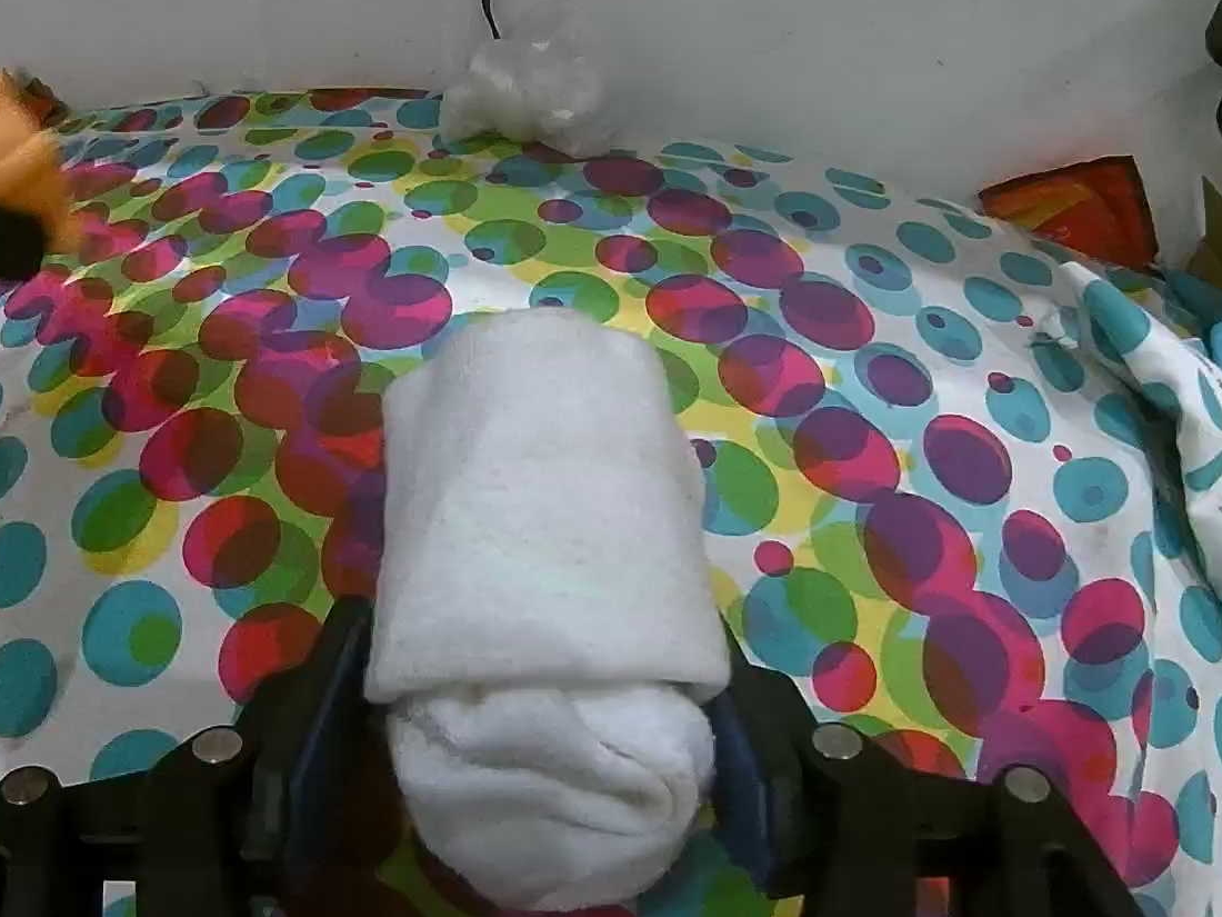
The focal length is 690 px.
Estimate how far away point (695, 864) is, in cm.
9.6
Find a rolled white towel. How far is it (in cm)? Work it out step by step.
Pixel: (539, 506)
Endpoints: (375, 598), (721, 621)
Span in the image = sqrt((721 - 375)**2 + (621 - 598)**2) = 347 px
Physical span ~ 4.7 cm
Depth = focal length * physical span / span in the image = 690 * 4.7 / 347 = 9.3 cm
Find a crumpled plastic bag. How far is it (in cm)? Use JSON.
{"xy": [521, 93], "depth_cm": 21.5}
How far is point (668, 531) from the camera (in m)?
0.09
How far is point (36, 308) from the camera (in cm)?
19.1
